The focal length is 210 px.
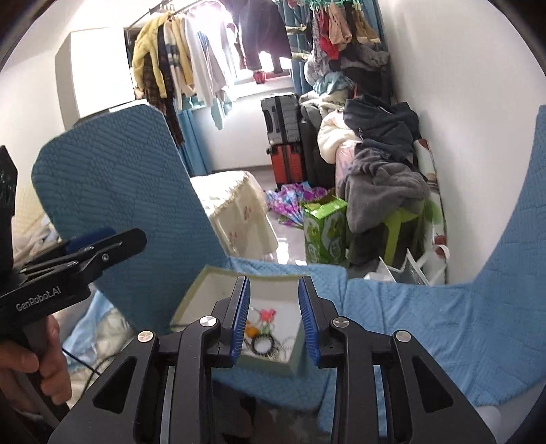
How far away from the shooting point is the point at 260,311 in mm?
451

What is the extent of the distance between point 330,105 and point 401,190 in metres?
0.890

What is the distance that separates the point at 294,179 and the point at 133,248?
1642 millimetres

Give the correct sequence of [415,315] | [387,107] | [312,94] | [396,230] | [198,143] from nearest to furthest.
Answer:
[415,315], [396,230], [387,107], [312,94], [198,143]

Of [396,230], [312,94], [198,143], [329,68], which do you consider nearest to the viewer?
[396,230]

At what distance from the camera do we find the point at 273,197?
4.968 ft

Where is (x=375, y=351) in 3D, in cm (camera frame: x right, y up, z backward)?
(3.9, -4.6, -6.1)

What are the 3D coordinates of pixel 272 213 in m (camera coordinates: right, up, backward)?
(0.011, 0.101, -1.561)

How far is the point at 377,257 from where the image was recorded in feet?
3.283

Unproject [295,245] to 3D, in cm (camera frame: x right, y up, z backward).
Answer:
(14.6, -10.5, -125.7)

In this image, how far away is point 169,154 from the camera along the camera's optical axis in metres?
0.433

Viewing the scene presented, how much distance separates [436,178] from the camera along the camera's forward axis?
68.9 cm

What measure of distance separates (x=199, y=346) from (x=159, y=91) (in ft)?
5.228

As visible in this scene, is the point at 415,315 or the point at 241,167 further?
the point at 241,167

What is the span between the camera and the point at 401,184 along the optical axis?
0.585 metres

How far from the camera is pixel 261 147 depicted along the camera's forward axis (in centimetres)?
226.2

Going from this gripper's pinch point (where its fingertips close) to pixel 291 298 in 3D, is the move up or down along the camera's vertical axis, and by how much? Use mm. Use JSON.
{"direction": "down", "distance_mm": 121}

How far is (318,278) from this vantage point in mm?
509

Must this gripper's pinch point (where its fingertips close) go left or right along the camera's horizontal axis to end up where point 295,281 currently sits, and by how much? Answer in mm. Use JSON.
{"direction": "right", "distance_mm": 47}

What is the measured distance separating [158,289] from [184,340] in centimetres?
41.3

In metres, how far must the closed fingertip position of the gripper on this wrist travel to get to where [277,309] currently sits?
0.356

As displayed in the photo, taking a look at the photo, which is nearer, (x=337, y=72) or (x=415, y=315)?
(x=415, y=315)

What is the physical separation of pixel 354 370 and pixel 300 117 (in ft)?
5.242

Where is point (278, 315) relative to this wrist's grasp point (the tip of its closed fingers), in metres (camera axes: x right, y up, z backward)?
(0.015, -0.159, -0.311)

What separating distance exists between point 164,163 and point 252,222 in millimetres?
525

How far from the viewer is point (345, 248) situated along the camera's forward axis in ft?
3.413

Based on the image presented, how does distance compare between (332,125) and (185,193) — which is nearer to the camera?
(185,193)
